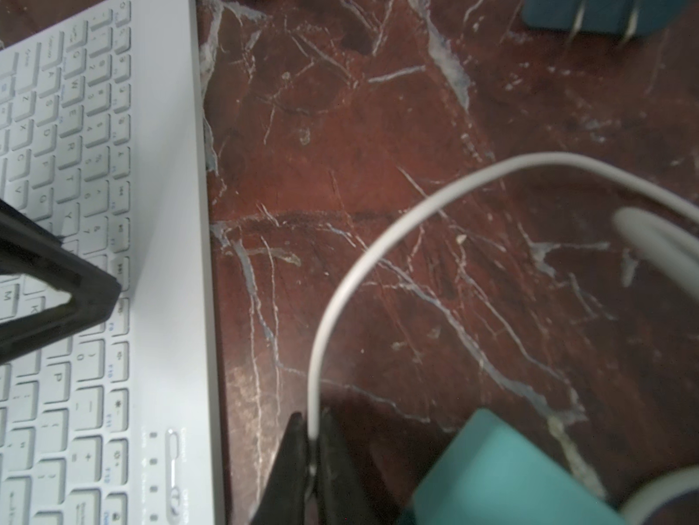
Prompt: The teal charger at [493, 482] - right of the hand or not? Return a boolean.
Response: True

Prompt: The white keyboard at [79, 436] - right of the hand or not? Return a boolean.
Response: False

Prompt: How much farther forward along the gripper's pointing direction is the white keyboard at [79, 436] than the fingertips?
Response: 0.011 m

